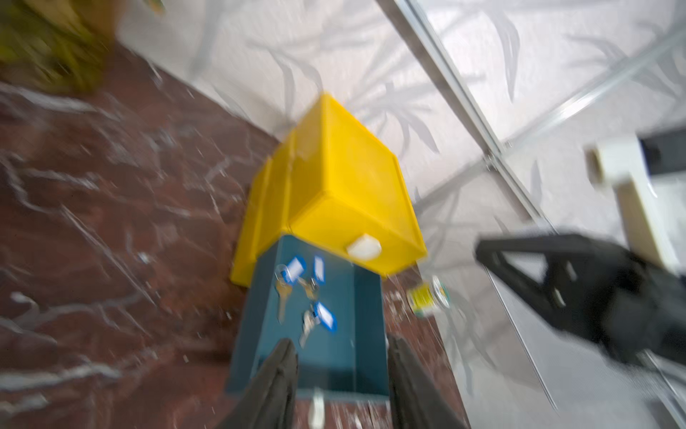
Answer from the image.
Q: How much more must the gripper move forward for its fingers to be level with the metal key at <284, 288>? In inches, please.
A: Approximately 7 in.
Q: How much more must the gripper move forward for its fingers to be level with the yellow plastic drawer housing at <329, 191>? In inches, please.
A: Approximately 6 in.
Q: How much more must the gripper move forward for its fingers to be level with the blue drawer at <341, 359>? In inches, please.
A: Approximately 6 in.
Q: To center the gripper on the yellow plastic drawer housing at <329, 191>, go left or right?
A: Left.
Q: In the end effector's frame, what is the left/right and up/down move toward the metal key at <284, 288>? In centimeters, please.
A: 7 cm to the left and 14 cm down.
